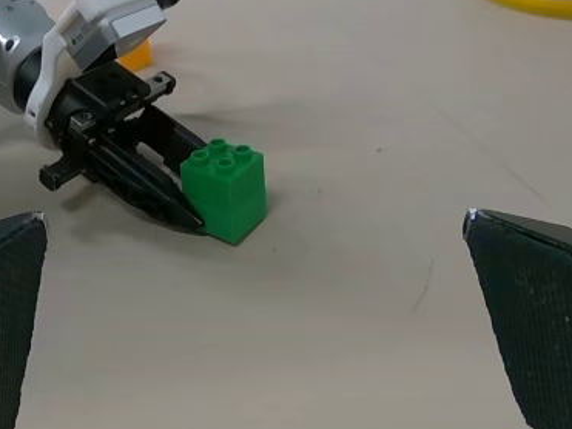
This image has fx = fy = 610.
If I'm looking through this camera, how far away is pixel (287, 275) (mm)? Around 286 millimeters.
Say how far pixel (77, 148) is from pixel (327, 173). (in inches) Around 5.4 inches.
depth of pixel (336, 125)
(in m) Around 0.389 meters.
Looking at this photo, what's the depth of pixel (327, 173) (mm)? Around 347 millimeters.
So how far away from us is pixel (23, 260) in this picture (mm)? Around 85 millimeters.
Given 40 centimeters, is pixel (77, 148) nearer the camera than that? Yep.
